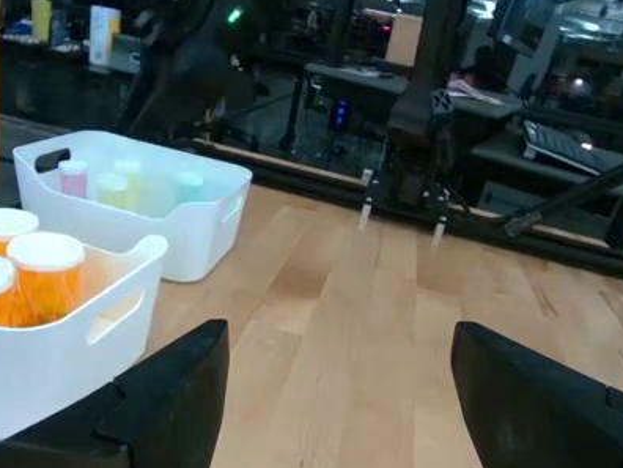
The white cap at (41, 251) sits twenty-seven centimetres from the gripper's fingertips.
